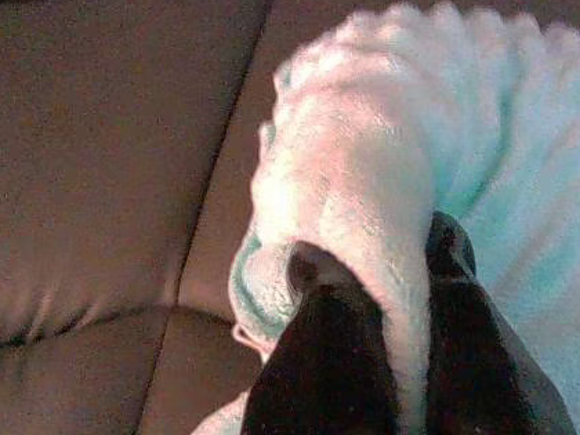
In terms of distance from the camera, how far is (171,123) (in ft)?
1.226

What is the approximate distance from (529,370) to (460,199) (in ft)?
0.183

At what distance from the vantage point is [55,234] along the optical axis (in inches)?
13.71

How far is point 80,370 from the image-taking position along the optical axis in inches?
11.89

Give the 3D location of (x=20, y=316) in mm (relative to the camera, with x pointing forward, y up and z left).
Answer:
(329, -56, 151)

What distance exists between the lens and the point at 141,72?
1.318 feet

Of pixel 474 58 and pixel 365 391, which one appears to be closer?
pixel 365 391

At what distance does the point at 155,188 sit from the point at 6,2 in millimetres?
240

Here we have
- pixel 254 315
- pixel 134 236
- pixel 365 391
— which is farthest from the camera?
pixel 134 236

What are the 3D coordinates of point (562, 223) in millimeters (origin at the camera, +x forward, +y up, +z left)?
(113, -1, -58)

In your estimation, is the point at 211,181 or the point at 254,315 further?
the point at 211,181

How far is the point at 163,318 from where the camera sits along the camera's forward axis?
0.307 metres

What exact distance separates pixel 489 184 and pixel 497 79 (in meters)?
0.027

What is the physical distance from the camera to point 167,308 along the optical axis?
12.20 inches

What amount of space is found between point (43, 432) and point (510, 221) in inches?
10.34

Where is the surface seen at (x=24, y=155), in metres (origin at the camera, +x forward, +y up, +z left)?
(0.386, 0.041, 0.174)

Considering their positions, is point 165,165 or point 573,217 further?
point 165,165

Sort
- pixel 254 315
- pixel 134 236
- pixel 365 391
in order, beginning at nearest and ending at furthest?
pixel 365 391
pixel 254 315
pixel 134 236

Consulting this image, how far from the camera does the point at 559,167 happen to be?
0.389 ft

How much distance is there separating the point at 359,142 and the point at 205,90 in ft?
1.012

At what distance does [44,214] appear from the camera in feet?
1.171

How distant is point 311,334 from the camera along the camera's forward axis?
68 mm

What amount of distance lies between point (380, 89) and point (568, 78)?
0.172 feet
